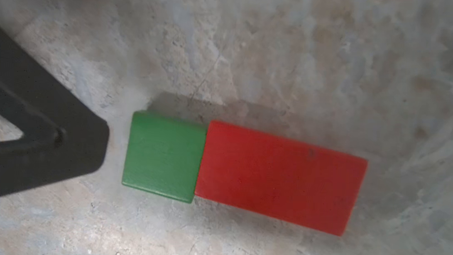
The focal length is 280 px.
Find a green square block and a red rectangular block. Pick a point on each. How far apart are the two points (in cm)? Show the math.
Green square block: pixel (164, 156), depth ≈ 11.4 cm
Red rectangular block: pixel (281, 176), depth ≈ 10.9 cm
Difference in the image plane ≈ 4.7 cm
Depth difference = 11.4 - 10.9 = 0.5 cm
Total distance = √(difference in the image plane² + depth difference²) = √(4.7² + 0.5²) = 4.7 cm
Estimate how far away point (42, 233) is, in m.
0.149
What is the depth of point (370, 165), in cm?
11.9
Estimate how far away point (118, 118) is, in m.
0.131
